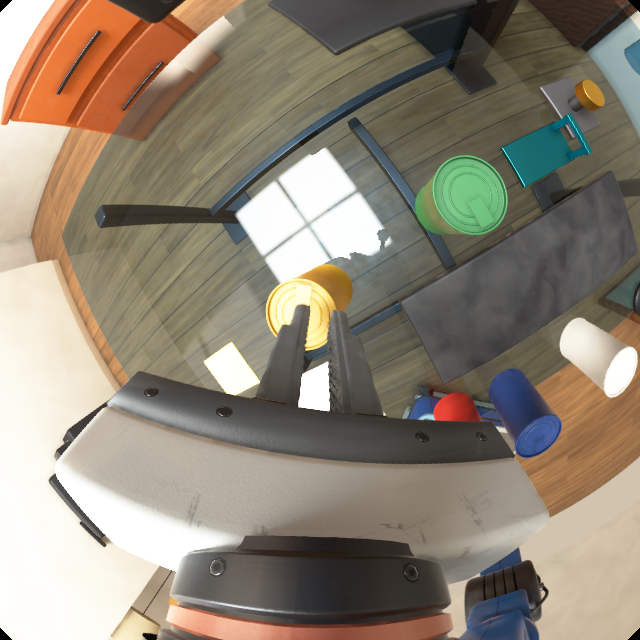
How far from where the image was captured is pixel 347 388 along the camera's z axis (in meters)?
0.110

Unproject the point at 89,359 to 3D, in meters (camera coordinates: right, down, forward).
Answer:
(-1.868, 0.320, 1.585)

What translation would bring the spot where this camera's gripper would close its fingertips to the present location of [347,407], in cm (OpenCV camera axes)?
(1.1, 3.2, -11.0)

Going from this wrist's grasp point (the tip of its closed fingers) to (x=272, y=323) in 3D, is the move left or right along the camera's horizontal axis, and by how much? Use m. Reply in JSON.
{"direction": "left", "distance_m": 0.044}

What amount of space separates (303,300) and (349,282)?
11.1 cm

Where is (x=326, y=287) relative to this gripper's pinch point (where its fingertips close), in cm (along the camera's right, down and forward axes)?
(0.7, -3.0, 2.9)

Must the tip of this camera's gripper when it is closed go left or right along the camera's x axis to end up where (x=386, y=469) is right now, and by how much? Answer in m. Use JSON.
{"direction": "right", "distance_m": 0.017}

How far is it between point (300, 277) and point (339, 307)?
0.045m

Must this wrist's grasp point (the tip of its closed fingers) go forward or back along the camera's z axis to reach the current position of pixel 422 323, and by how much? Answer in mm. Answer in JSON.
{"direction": "forward", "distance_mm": 112}

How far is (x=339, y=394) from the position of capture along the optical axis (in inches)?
4.21

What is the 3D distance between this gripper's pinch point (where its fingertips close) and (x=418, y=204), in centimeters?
18.2

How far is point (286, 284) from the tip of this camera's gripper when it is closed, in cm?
5.3

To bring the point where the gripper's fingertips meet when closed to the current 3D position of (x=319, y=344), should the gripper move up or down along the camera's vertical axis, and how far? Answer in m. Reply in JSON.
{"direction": "down", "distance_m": 0.021}

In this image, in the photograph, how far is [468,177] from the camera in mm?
173

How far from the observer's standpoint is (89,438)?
0.043 m

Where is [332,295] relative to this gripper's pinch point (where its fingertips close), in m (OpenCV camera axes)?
(0.012, -0.023, 0.028)

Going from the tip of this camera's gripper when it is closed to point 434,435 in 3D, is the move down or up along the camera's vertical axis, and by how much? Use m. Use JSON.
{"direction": "down", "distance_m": 0.035}

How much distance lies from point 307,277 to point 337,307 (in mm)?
39

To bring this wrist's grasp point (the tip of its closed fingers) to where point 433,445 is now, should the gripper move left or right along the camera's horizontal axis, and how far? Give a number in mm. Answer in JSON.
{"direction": "right", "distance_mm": 34}

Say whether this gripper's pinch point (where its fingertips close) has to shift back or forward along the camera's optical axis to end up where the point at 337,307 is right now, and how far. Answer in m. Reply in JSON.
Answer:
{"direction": "forward", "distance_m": 0.030}
